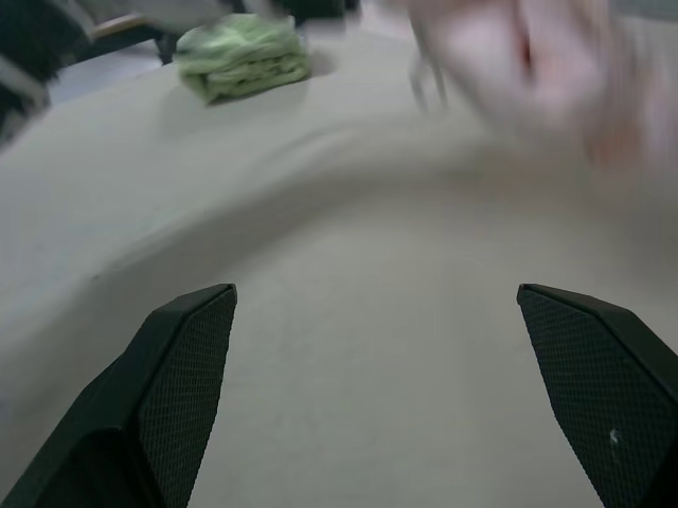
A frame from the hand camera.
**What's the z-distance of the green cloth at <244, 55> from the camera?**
47.9 cm

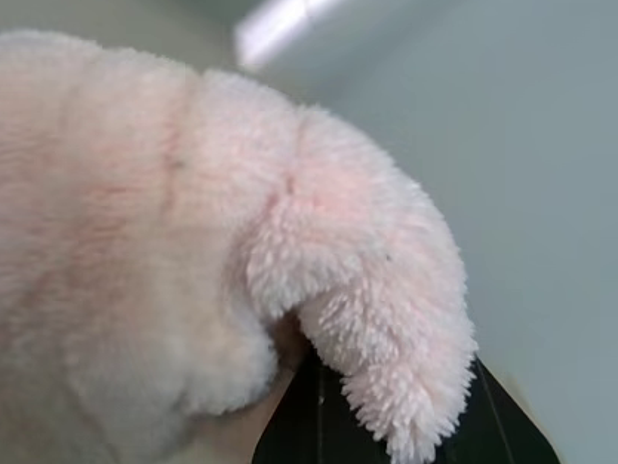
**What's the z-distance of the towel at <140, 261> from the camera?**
6.9 cm

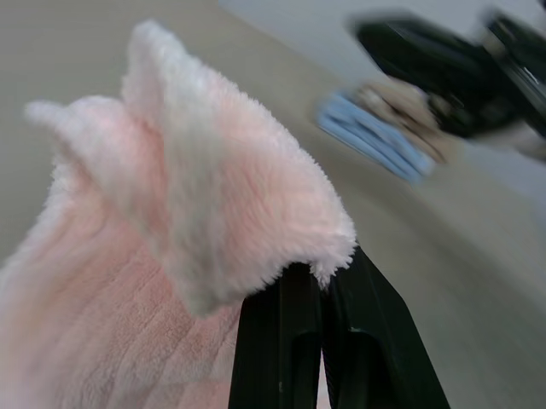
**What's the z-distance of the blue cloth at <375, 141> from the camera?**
42.9 cm

